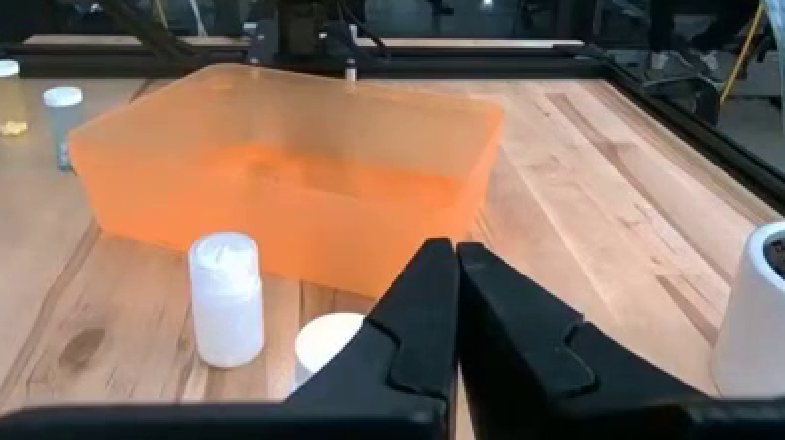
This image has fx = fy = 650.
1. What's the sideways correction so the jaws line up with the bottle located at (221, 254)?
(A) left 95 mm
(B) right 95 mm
(A) left 95 mm
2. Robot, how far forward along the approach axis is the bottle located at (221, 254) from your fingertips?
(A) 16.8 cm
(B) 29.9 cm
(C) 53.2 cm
(A) 16.8 cm
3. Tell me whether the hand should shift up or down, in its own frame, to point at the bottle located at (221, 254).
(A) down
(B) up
(A) down
